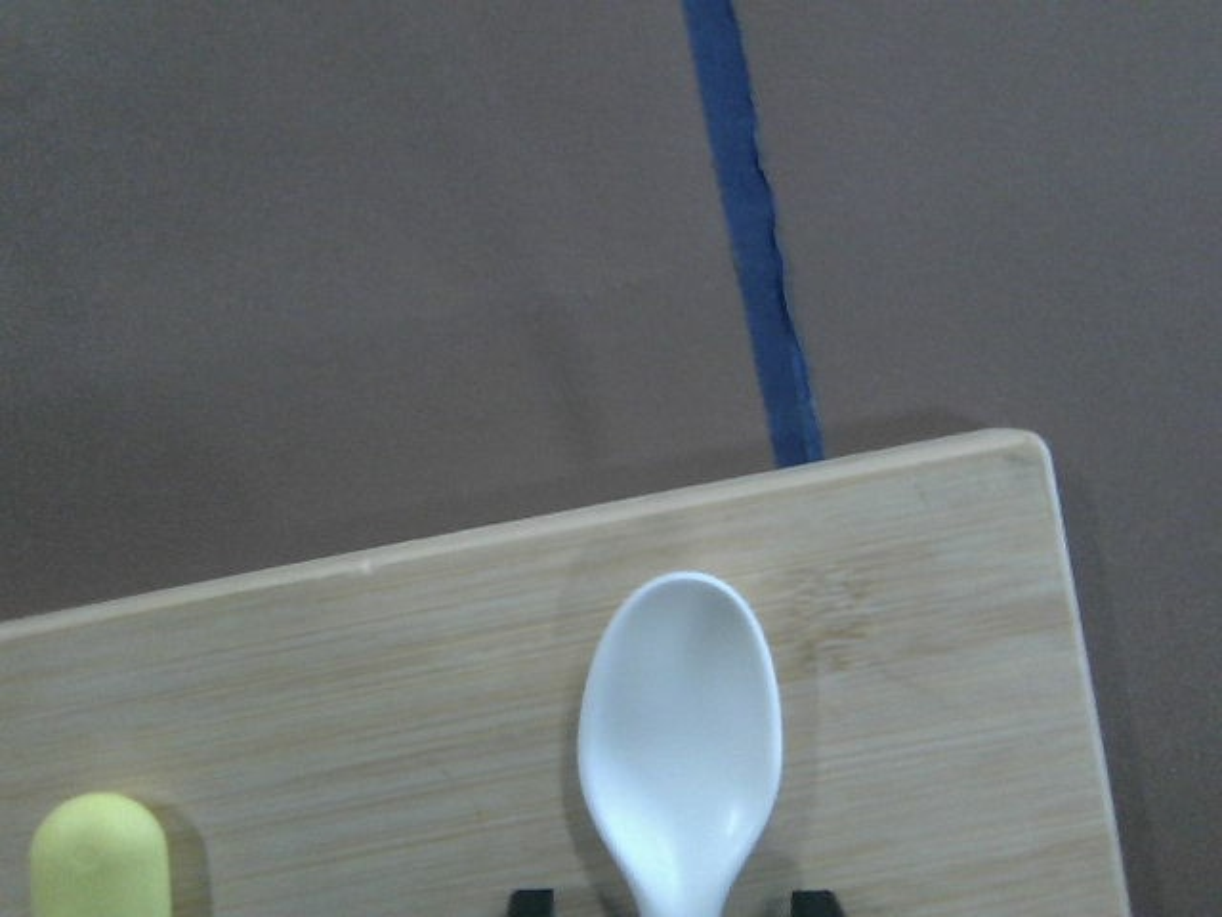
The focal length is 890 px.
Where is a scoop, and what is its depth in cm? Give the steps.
Location: (680, 705)
Edges: (577, 744), (781, 744)
Apparent size = 781 - 577 = 204 px
True size ≈ 3.4 cm
Depth = focal length · true size / apparent size = 890 · 3.4 / 204 = 14.8 cm
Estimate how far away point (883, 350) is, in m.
0.168
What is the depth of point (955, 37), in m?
0.166
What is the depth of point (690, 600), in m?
0.147
